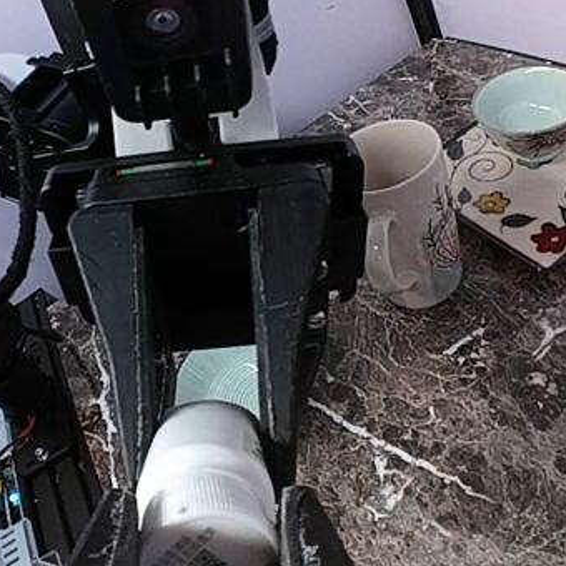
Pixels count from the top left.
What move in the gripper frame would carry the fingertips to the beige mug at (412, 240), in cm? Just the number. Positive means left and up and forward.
[-14.9, -9.6, 29.4]
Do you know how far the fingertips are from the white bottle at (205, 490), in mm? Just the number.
11
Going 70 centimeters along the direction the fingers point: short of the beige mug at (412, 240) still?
No
